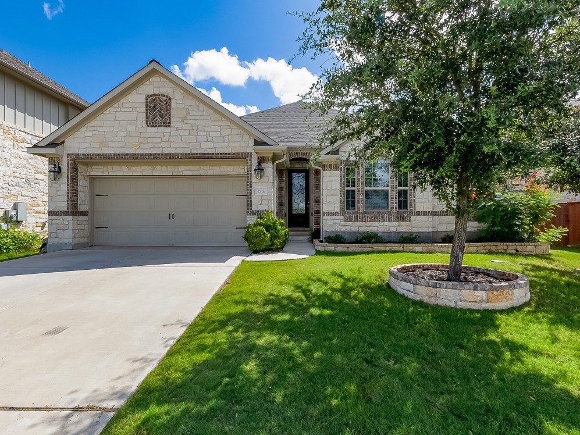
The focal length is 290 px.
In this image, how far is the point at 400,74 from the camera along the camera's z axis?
12.8 feet

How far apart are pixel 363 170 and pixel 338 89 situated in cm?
570

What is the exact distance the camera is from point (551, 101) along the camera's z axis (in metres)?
3.71

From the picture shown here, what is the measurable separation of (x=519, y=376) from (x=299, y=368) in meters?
1.86

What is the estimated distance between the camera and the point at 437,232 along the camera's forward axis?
9.79 meters

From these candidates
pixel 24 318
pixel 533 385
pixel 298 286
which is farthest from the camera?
pixel 298 286

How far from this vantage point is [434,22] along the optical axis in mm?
4128

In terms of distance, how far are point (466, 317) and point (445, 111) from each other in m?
2.61

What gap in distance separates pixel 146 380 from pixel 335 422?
1.54m

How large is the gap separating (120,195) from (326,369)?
9.65m

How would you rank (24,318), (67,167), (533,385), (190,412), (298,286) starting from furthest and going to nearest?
(67,167) > (298,286) > (24,318) > (533,385) > (190,412)

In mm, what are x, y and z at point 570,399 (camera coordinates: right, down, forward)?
(2086, 1350, 2189)

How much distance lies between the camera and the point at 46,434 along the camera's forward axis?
1.84 metres

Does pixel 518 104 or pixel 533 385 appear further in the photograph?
pixel 518 104

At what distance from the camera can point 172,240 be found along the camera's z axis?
388 inches

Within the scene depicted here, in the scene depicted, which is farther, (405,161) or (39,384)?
(405,161)

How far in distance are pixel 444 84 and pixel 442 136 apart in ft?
3.17

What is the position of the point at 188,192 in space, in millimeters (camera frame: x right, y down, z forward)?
(-3403, -851, 9799)

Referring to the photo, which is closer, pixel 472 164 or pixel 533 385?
pixel 533 385

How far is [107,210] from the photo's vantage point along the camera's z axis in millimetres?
9810

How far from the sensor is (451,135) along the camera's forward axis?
388cm

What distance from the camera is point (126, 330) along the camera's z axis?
3341 millimetres

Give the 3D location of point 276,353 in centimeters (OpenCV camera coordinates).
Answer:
(-13, 130, 279)
